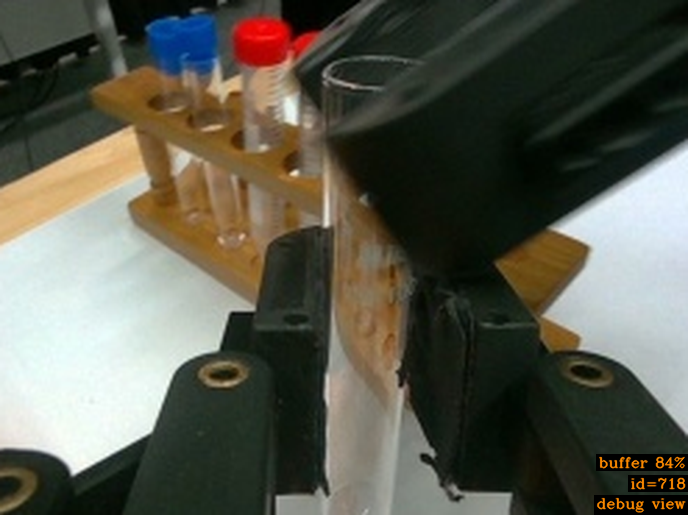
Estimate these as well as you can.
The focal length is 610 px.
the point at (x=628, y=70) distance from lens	63 mm.
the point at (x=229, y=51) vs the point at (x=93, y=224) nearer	The point at (x=93, y=224).
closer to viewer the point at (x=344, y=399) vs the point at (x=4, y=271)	The point at (x=344, y=399).
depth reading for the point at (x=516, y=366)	76 mm.
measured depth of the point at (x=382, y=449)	99 mm.
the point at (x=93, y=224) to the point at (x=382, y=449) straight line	303 mm.
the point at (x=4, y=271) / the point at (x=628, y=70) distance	340 mm.
